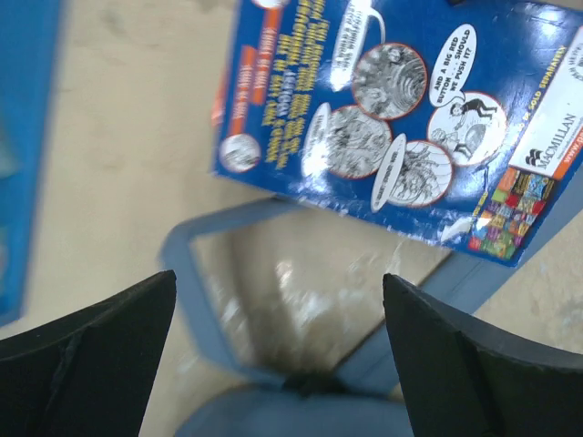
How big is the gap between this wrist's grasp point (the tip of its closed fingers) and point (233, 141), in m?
0.10

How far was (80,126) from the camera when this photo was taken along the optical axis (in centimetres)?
30.9

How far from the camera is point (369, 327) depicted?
0.30m

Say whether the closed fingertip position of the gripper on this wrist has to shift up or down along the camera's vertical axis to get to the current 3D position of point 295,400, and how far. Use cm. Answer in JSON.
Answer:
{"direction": "down", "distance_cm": 10.8}

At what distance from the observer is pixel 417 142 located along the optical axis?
20.5cm

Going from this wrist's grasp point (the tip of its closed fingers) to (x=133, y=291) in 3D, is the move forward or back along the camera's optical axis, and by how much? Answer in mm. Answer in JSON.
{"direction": "back", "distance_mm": 33}

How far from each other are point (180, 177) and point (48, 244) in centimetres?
14.8

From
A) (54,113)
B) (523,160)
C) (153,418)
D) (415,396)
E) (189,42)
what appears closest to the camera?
(415,396)

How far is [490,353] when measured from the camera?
70 mm

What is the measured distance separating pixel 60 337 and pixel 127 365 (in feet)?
0.10

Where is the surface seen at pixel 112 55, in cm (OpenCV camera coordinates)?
(-15.7, -14.0, 29.7)

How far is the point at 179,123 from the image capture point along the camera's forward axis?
29.7 centimetres

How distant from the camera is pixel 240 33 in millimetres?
209

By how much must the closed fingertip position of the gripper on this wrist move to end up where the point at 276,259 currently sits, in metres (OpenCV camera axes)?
(-0.010, 0.007, 0.153)

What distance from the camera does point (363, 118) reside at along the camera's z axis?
0.21 metres

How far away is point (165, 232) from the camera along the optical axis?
312mm

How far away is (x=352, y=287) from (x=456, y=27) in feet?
0.64

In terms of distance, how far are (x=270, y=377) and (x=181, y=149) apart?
20.0cm

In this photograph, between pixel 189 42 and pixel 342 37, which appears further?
pixel 189 42

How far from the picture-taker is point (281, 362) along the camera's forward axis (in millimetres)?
313

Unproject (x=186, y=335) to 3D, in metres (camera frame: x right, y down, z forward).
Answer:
(-0.101, 0.104, 0.322)

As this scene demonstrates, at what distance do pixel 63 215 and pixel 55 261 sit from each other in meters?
0.05

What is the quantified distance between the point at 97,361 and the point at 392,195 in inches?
6.62

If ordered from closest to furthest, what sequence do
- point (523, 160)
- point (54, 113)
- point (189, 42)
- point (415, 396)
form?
1. point (415, 396)
2. point (523, 160)
3. point (189, 42)
4. point (54, 113)

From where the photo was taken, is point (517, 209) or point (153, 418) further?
point (153, 418)

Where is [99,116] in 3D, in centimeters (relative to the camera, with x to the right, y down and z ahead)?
(-17.2, -9.1, 30.6)
